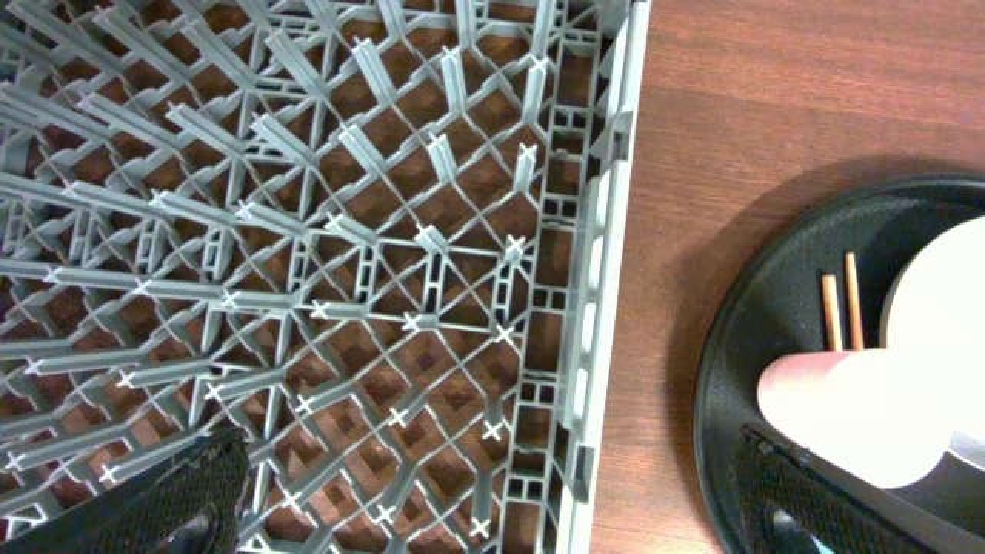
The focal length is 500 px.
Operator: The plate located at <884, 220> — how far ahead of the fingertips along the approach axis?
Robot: 0.285 metres
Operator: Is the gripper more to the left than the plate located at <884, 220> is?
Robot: Yes
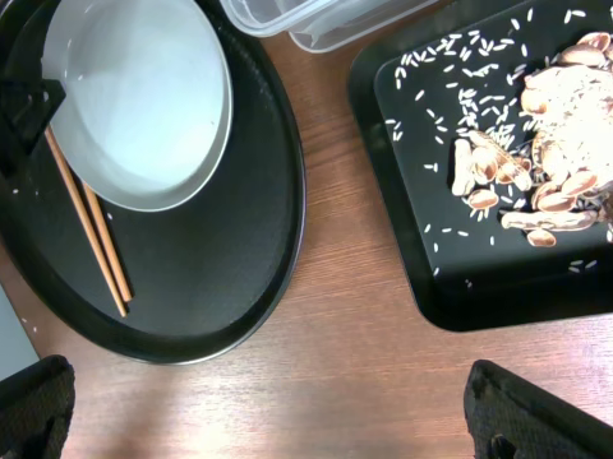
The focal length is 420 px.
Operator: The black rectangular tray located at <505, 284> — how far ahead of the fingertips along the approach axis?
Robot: 0.167 metres
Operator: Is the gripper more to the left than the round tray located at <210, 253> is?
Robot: No
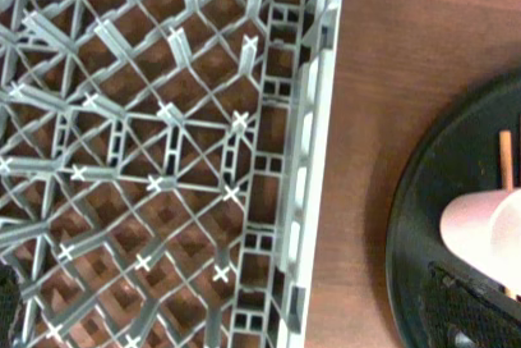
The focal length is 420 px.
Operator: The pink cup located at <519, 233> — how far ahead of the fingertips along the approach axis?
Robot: 0.155 metres
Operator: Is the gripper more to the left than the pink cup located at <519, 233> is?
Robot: Yes
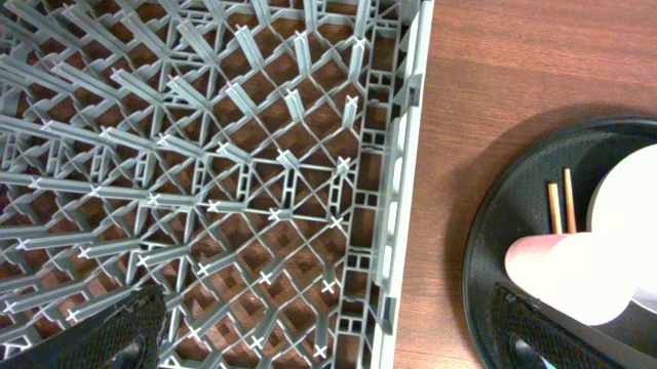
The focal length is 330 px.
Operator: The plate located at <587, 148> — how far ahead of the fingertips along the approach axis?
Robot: 0.284 metres
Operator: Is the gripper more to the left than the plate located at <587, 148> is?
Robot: Yes
